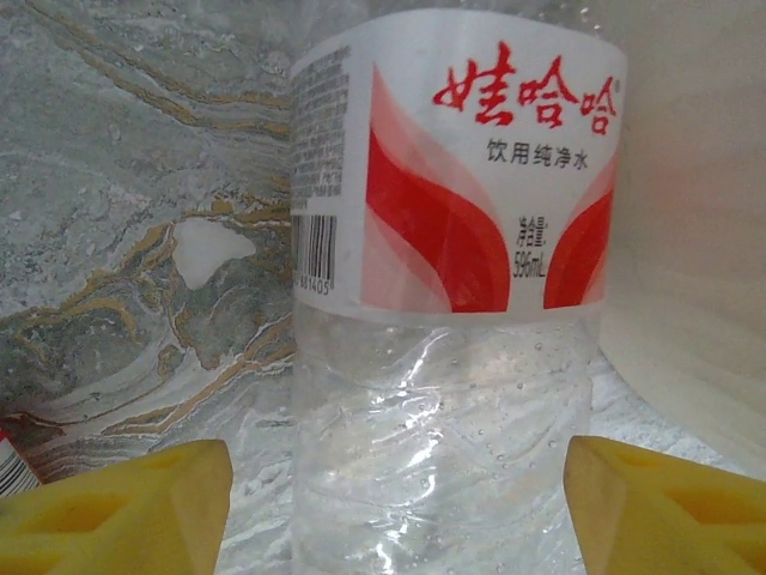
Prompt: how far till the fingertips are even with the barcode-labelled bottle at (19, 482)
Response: 2.5cm ahead.

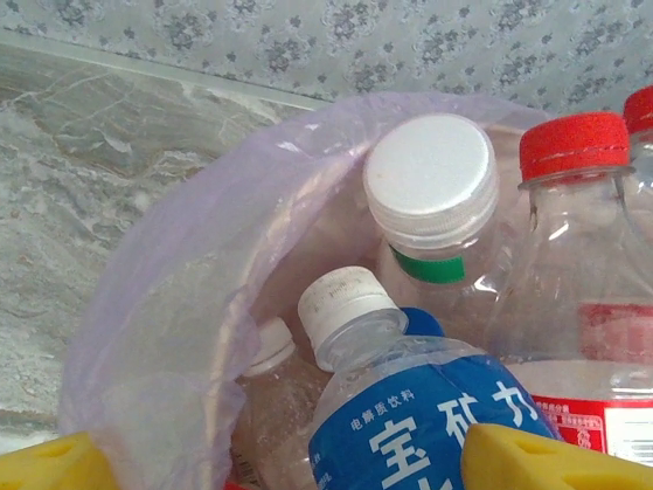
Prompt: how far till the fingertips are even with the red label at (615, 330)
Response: 4.2cm ahead.

